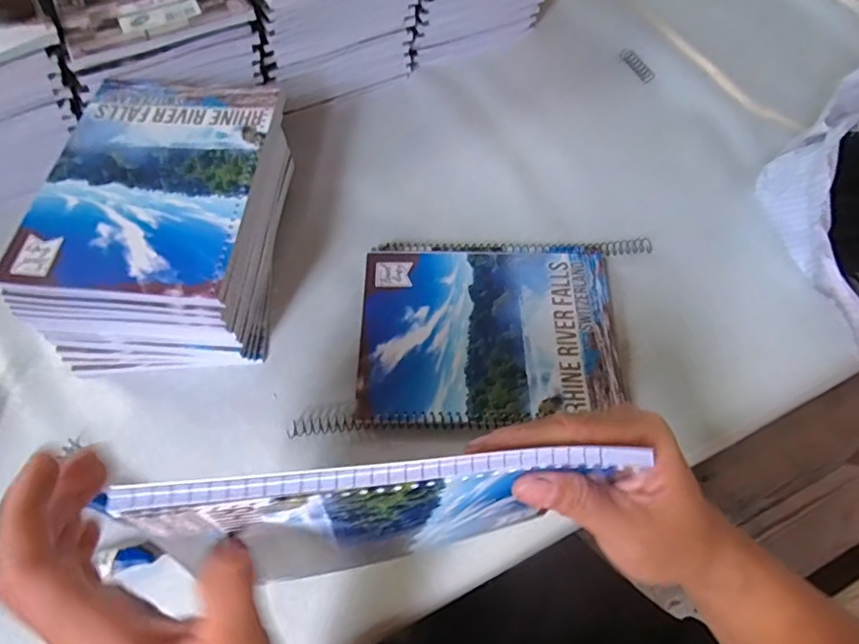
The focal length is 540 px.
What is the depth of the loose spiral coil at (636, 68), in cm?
57.9
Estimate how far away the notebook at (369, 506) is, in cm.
24.8
